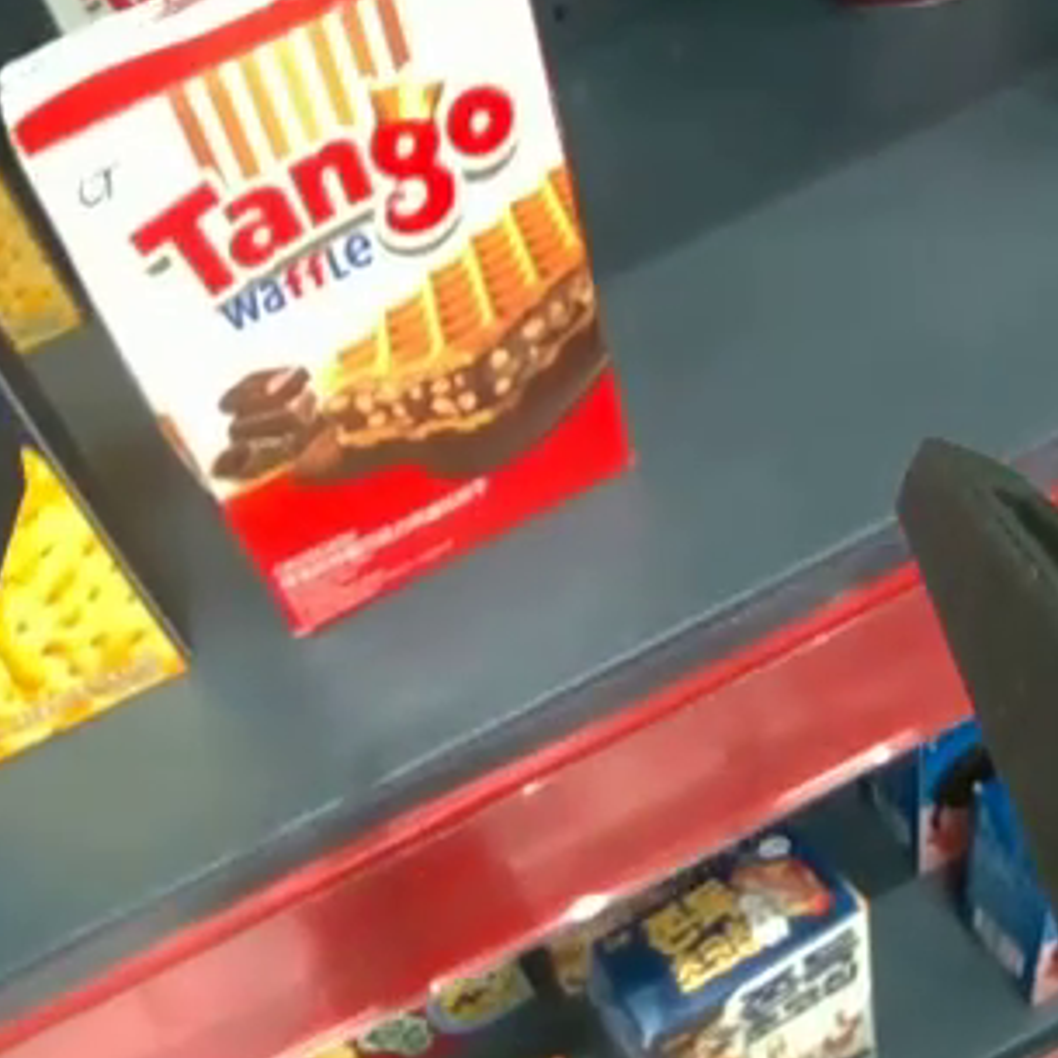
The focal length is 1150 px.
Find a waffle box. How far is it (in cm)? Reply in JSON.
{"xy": [289, 143], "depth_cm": 21.2}
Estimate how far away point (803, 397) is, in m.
0.30
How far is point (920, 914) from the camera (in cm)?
60.2
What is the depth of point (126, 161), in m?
0.20
